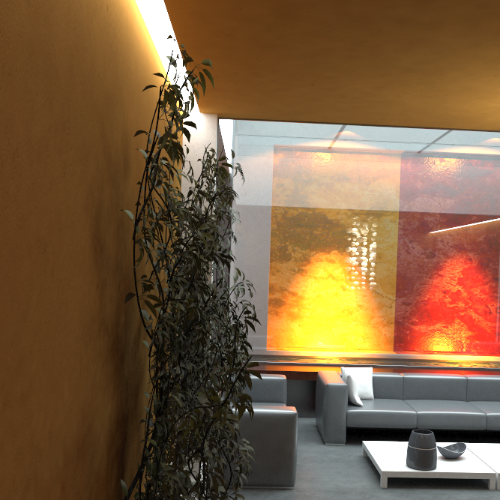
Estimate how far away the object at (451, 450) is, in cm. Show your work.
Opposite edges: (439, 451), (466, 447)
Real span ≈ 25.2 cm
Span in pixels = sqrt((466 - 439)^2 + (451 - 447)^2) = 27 px
Focal length ≈ 660 px
Depth = focal length * real span / span in pixels = 660 * 25.2 / 27 = 616.0 cm
